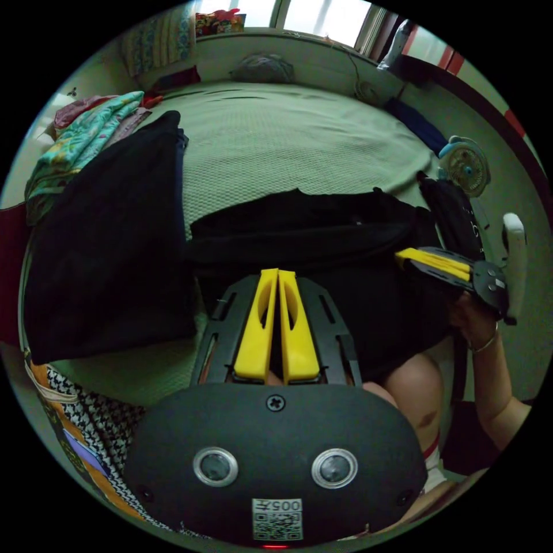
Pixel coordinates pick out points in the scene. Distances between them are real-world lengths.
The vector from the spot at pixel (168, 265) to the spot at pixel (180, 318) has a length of 9.3 centimeters.
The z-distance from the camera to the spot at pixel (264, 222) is 34.4 centimeters.
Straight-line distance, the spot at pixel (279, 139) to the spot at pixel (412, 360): 79.4 centimeters.
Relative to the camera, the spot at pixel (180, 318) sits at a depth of 24.4 centimeters.
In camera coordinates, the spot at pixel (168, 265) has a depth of 24.0 centimeters.
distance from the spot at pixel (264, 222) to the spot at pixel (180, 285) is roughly 21.6 centimeters
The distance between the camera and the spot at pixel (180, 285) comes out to 25.3 centimeters.
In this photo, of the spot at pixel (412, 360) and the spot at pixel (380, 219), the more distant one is the spot at pixel (380, 219).
